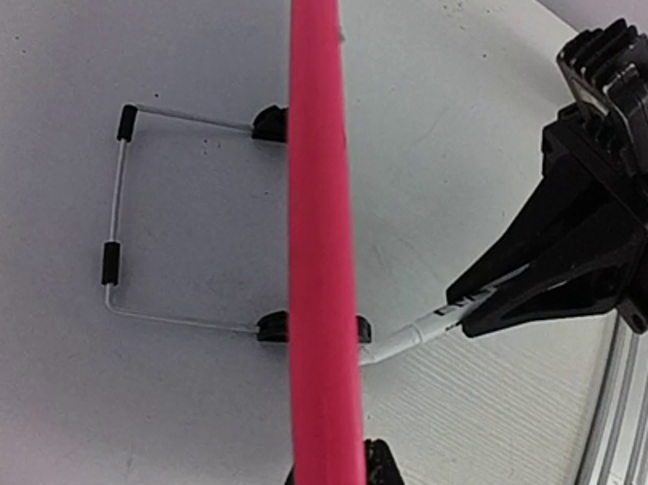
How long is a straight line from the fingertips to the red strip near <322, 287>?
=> 58 millimeters, roughly.
